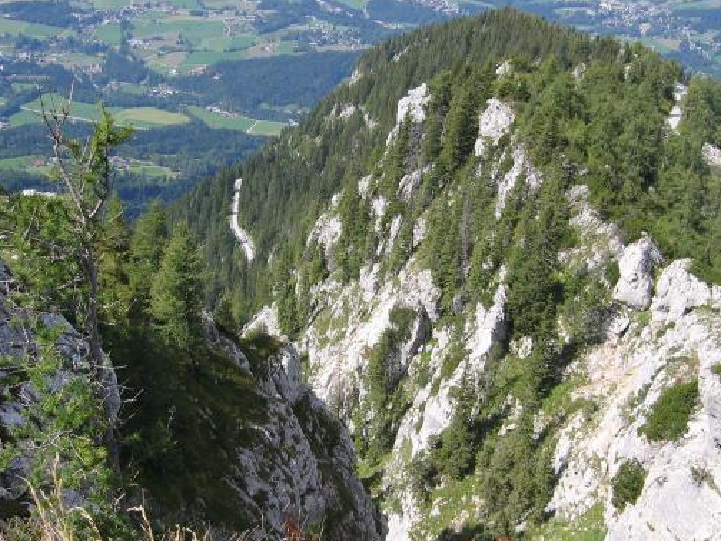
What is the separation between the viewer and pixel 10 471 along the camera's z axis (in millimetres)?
17446

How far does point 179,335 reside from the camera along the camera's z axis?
3969 cm

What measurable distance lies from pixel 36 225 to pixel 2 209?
3.11 ft

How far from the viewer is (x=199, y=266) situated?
144ft

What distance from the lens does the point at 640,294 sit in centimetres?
5051

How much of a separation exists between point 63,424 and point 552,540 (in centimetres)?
3655

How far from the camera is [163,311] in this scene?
3944cm

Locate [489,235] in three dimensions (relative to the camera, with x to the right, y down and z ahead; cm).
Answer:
(1513, -406, 7633)

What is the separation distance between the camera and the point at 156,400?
30.4 meters

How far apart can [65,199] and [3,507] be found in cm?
831

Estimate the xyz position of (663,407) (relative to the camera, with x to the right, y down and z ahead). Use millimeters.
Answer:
(16594, 7499, 35393)

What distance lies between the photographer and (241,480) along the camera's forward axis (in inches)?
1311

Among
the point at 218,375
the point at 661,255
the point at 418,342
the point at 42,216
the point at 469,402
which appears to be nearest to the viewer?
the point at 42,216

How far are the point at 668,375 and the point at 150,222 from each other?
146 feet

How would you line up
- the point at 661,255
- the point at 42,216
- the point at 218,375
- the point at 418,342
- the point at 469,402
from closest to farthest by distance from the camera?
the point at 42,216
the point at 218,375
the point at 661,255
the point at 469,402
the point at 418,342

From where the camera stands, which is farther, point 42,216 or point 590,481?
point 590,481

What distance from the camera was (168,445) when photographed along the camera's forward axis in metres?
27.8

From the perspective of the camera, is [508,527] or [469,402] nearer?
[508,527]

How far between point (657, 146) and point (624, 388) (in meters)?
35.6

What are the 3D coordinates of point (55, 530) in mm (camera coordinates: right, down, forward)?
(-3232, 2751, 6889)

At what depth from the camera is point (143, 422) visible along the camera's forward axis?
30.0 metres

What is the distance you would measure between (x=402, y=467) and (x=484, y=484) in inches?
692

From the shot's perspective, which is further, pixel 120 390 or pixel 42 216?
pixel 120 390
